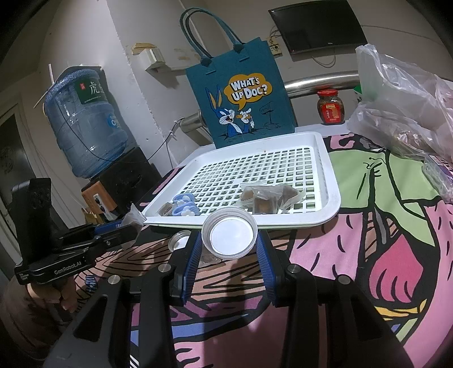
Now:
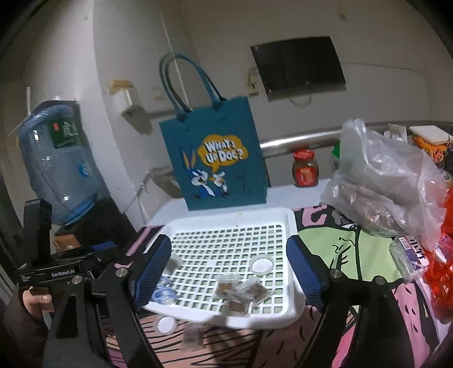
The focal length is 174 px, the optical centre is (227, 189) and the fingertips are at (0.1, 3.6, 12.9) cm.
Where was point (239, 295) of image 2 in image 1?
[265, 191]
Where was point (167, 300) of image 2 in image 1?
[187, 214]
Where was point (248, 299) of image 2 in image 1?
[276, 195]
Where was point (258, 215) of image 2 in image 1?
[285, 138]
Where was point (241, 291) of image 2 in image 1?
[268, 188]
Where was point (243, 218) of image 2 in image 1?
[270, 142]
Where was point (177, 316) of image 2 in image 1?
[197, 224]
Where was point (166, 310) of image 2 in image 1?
[185, 220]
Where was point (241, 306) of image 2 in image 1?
[268, 206]
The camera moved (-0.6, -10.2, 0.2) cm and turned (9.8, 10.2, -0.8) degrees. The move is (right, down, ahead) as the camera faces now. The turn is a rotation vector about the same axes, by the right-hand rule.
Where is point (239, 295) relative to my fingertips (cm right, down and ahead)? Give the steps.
Match in image 1: (265, 191)
Lens distortion: too large to triangulate
Estimated depth ≈ 19.7 cm
Right of the camera ≈ 1.5 cm
Down from the camera ≈ 13.8 cm
Offset = (right, down, depth) - fingertips = (1.5, 13.8, 19.7) - (0.1, 3.6, 12.9) = (1.4, 10.2, 6.8) cm
Between the fingers? no
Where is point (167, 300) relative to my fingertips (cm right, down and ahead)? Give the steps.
Match in image 1: (187, 214)
Lens distortion: too large to triangulate
Estimated depth ≈ 22.7 cm
Right of the camera ≈ -9.8 cm
Down from the camera ≈ 17.9 cm
Offset = (right, down, depth) - fingertips = (-9.8, 17.9, 22.7) - (0.1, 3.6, 12.9) = (-9.9, 14.3, 9.8) cm
Between the fingers? no
